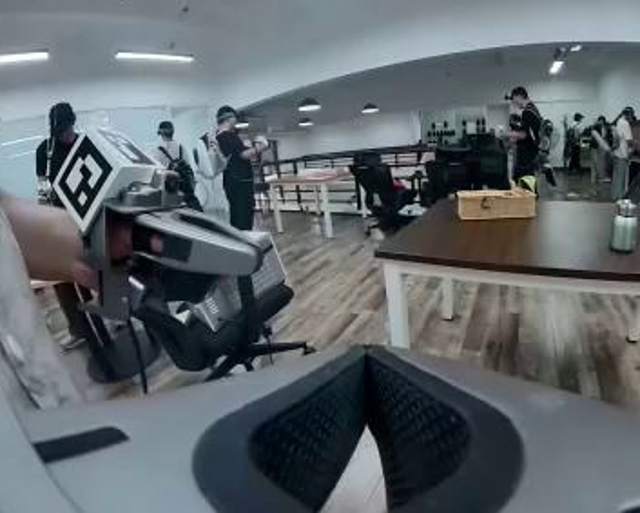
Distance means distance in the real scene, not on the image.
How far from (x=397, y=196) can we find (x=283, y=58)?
3.39 meters

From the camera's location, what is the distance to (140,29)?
3.35 metres

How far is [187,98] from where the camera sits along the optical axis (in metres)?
4.89

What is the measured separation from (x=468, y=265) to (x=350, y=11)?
423.8cm

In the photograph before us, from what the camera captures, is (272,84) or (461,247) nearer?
(461,247)

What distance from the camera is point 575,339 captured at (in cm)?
114.4

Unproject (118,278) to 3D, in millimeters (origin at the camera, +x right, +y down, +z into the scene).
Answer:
(-176, 23, 222)

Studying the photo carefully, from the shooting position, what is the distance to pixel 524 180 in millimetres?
2108

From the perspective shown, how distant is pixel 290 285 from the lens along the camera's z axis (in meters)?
2.50

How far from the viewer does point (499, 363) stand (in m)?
1.22

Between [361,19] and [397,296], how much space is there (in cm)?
406.7

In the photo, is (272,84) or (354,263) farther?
(272,84)

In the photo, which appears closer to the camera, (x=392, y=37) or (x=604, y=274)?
(x=604, y=274)

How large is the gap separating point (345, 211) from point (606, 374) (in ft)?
13.20

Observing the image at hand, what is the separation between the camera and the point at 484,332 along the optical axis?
1447 millimetres

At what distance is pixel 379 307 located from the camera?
1.95 metres

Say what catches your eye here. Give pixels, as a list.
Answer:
- cup [626,229]

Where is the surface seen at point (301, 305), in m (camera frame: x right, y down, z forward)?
(-0.144, 0.382, 2.169)
